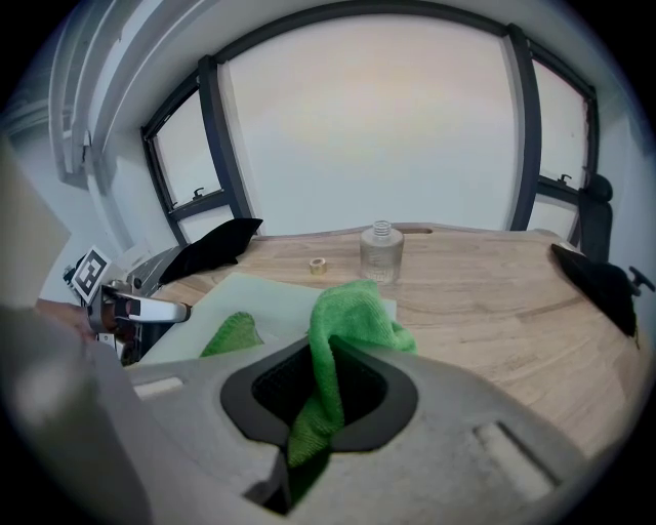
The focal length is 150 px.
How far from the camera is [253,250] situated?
0.427 m

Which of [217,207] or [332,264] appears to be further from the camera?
[217,207]

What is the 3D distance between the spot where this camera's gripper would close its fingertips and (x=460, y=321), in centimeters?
19.2

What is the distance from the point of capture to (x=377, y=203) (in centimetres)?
74.2

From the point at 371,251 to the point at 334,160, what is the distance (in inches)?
25.65

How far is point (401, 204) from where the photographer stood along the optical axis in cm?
71.5

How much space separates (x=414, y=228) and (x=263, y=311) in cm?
41.9

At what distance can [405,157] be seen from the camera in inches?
23.08

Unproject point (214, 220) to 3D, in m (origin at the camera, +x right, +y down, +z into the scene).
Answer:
(-0.801, -0.291, 0.977)

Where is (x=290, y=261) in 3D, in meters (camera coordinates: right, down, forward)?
(-0.077, 0.003, 0.345)

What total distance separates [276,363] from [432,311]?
0.206m

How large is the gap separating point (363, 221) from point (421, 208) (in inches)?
12.41

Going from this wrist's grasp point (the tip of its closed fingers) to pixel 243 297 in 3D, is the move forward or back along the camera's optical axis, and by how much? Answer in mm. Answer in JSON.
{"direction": "forward", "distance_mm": 72}

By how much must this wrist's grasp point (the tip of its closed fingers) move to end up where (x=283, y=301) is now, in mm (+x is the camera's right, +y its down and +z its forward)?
(-39, -7, 60)

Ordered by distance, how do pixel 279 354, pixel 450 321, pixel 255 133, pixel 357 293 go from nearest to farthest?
pixel 279 354 → pixel 357 293 → pixel 450 321 → pixel 255 133

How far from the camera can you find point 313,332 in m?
0.089

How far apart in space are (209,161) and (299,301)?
1.171 meters

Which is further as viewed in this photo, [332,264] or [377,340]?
[332,264]

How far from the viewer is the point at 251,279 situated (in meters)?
0.208

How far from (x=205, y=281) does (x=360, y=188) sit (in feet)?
2.421

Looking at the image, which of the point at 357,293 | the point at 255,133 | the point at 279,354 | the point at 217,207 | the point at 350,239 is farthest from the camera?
the point at 217,207

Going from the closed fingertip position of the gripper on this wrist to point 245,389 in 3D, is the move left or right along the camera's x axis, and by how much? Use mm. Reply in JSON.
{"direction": "left", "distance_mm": 23}

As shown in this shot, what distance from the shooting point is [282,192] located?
2.700ft

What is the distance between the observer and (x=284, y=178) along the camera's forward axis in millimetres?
776

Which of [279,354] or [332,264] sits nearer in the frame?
[279,354]

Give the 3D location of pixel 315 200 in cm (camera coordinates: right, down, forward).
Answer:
(-5.1, -32.8, 80.8)

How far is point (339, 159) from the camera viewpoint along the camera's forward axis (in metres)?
0.662
